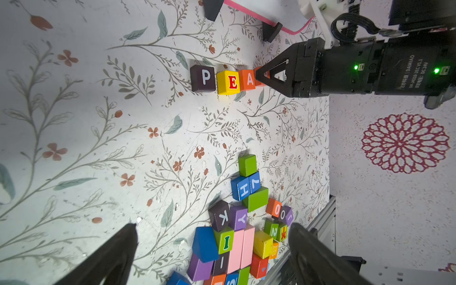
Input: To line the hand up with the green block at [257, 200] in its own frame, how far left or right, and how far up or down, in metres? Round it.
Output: 0.07 m to the right and 0.13 m down
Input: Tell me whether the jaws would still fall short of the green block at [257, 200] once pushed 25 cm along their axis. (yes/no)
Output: no
